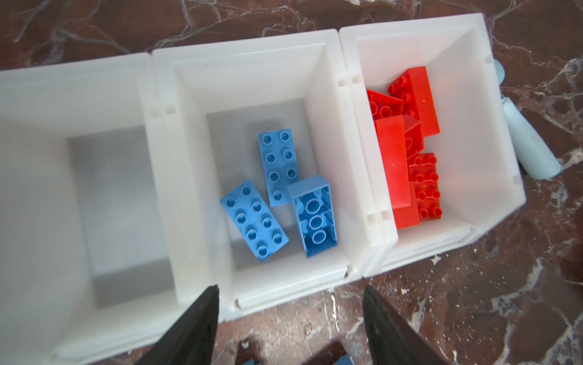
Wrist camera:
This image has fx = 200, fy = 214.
Q1. After applying np.flipud to the image, which would appear higher, the studs-up blue lego located at x=243, y=203 or the red lego located at x=410, y=88? Return JSON.
A1. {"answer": "the studs-up blue lego"}

Q2. Shove the studs-up blue lego located at x=243, y=203 away from the red lego located at x=410, y=88: does it go left or right in this picture? Return JSON.
A2. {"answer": "left"}

Q3. A cursor meant for the red lego located at x=410, y=88 was placed on the studs-up blue lego located at x=243, y=203 by mistake. Which direction, as seen in this photo, corrects it: left or right? Return JSON.
A3. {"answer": "right"}

